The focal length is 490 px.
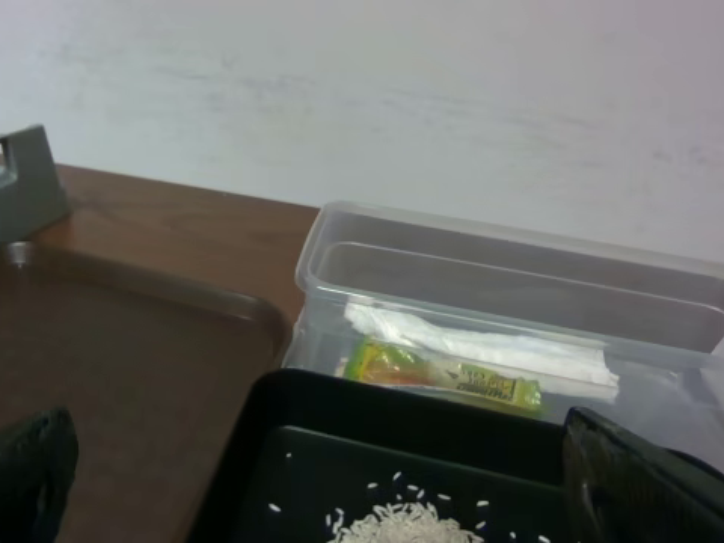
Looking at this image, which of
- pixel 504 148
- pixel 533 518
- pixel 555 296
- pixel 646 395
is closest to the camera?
pixel 533 518

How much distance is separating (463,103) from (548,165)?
120 mm

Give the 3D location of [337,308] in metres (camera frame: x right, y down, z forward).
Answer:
(-0.015, 0.021, 0.281)

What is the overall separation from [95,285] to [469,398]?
0.316 metres

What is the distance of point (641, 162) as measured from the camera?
22.31 inches

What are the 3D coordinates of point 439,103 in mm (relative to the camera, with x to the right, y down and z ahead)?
(84, -186, 552)

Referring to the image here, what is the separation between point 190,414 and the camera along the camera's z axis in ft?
0.997

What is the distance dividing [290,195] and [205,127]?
0.133 meters

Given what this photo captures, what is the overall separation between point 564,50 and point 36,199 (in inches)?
21.95

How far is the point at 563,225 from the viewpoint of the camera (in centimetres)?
60.8

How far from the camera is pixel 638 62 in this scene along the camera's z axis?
1.708 ft

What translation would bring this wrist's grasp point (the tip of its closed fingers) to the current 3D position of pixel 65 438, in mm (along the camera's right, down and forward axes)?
(-45, -3, -9)

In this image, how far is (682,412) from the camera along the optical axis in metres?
0.354

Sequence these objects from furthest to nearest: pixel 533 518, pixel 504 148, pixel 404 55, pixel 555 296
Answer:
pixel 504 148 > pixel 404 55 > pixel 555 296 > pixel 533 518

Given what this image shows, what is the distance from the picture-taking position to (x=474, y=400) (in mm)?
327

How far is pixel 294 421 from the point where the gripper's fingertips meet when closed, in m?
0.225

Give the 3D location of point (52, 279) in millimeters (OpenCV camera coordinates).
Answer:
(-268, 7, 396)

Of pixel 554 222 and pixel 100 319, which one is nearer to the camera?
pixel 100 319

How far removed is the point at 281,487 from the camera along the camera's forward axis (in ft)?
0.889

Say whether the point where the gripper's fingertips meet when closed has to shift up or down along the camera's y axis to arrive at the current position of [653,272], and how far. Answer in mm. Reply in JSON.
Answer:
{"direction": "up", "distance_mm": 34}

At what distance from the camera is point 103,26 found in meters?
0.537

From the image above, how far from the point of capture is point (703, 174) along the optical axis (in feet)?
1.864

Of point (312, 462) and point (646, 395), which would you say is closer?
point (312, 462)

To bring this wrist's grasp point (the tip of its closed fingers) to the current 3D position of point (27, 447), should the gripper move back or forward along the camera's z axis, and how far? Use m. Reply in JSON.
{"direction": "back", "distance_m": 0.020}

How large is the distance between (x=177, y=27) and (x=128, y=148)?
16.6 cm

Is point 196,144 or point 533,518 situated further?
point 196,144

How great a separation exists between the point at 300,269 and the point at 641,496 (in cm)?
22.7
